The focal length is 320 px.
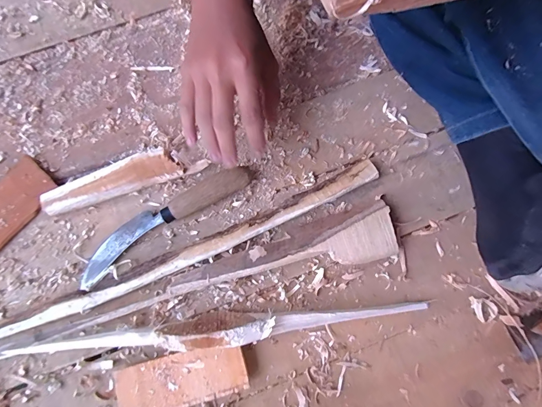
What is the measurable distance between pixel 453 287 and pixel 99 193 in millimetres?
370

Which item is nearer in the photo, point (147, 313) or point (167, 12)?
point (147, 313)

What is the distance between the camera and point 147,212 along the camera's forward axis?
1.116ft

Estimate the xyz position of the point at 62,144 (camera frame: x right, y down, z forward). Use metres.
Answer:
(-0.239, -0.067, 0.364)

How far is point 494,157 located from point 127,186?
352 mm

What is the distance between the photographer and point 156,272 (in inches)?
12.28

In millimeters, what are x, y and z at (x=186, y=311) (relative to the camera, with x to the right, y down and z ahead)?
(-84, 106, 319)

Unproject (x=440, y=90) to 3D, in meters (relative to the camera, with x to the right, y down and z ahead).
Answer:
(0.162, -0.108, 0.315)

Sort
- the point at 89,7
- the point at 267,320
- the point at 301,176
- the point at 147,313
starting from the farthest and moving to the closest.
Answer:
1. the point at 89,7
2. the point at 301,176
3. the point at 147,313
4. the point at 267,320

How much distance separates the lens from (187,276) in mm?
315

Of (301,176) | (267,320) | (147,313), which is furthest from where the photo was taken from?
(301,176)

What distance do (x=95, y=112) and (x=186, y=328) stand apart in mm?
266

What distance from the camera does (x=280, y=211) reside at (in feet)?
1.09

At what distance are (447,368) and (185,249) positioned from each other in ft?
0.89

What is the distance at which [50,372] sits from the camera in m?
0.30

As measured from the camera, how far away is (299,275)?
331mm

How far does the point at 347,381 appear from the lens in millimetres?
304

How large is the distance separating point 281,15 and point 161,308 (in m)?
0.36

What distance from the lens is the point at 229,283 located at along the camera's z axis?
1.046 feet

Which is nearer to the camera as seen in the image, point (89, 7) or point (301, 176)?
point (301, 176)

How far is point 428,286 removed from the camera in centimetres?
32.8

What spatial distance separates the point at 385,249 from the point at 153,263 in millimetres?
227
